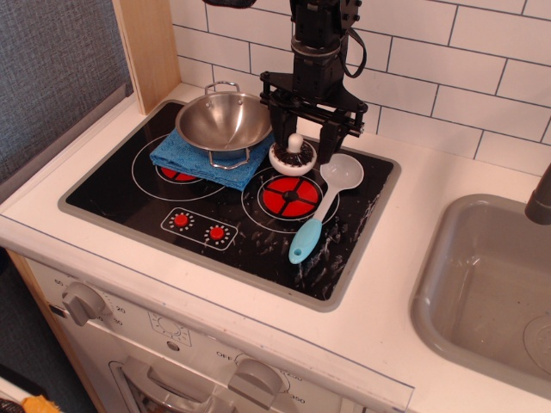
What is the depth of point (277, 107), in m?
0.470
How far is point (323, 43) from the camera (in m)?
0.407
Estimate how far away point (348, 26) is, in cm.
41.2
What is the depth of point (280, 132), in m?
0.488
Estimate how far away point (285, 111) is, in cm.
47.1
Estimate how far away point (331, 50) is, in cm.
41.5
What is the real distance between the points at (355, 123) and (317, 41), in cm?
7.9
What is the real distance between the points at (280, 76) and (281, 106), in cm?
2.7
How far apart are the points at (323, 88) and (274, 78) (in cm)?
5.2
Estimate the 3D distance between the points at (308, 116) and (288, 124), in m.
0.031
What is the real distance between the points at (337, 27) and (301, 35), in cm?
2.8
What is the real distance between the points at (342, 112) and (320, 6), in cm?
9.4
